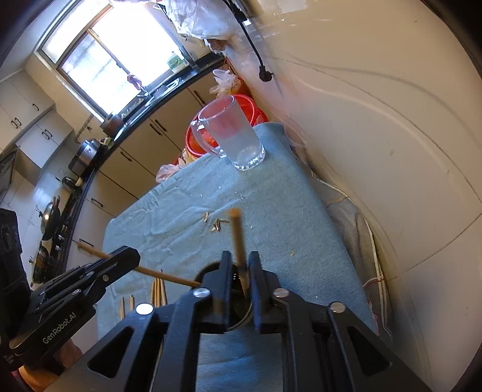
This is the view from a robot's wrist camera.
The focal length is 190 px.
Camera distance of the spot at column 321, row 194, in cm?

49.1 centimetres

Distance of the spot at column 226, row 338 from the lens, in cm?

24.3 centimetres

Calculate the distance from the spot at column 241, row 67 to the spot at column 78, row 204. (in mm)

1446 millimetres

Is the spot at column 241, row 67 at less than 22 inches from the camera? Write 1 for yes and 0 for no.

0

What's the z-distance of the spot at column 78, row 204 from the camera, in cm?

103.0 centimetres

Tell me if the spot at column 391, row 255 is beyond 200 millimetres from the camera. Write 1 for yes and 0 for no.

1

